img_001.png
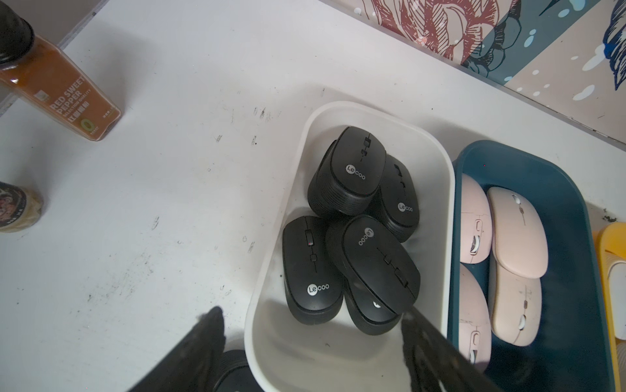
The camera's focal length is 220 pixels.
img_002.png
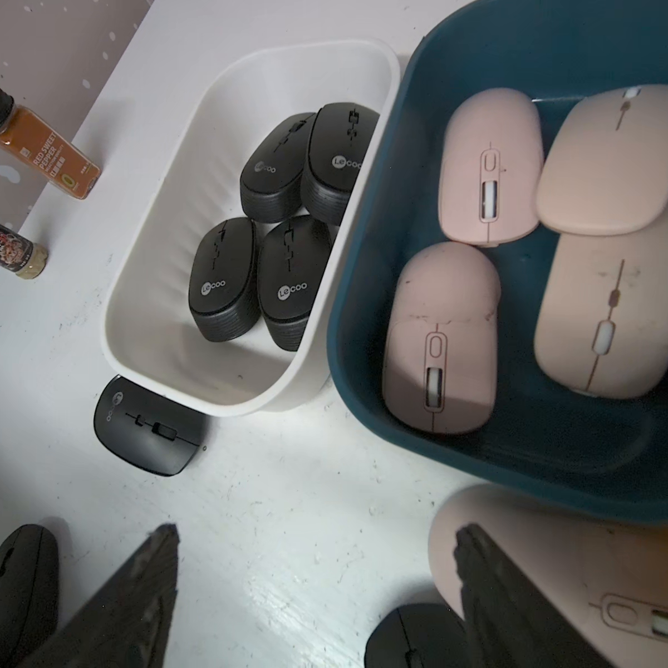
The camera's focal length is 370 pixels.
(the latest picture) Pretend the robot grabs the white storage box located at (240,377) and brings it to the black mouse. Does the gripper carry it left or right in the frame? Left.
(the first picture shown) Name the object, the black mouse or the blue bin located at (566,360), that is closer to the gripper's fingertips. The black mouse.
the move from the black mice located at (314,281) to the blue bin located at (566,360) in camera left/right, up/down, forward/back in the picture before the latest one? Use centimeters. Right: 25.9 centimetres, then down: 8.3 centimetres, then forward: 1.9 centimetres.
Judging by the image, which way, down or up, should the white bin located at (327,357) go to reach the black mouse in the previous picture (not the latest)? Up.
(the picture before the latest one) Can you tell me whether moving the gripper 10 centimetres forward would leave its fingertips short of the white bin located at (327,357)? No.
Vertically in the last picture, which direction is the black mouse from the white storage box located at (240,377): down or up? Down.
